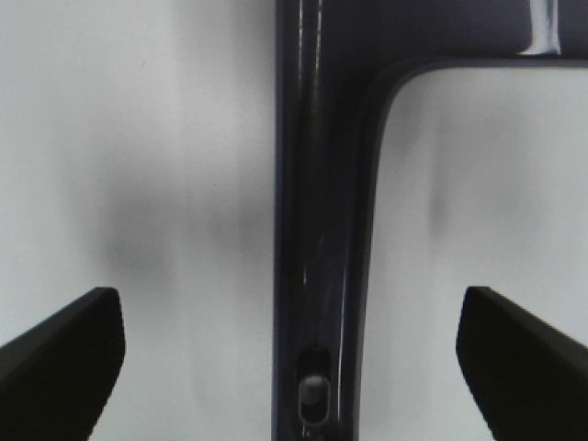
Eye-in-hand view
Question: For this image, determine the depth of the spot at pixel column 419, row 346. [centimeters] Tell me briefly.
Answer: Roughly 18.5 cm from the viewpoint.

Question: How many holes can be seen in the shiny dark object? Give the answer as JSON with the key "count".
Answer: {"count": 1}

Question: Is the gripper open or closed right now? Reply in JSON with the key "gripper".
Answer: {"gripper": "open"}

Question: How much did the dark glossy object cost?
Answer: I can't tell its price from a photo.

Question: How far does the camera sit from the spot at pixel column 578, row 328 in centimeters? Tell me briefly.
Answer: Looks like 18.4 cm.

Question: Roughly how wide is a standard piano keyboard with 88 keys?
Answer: About 1.2 metres

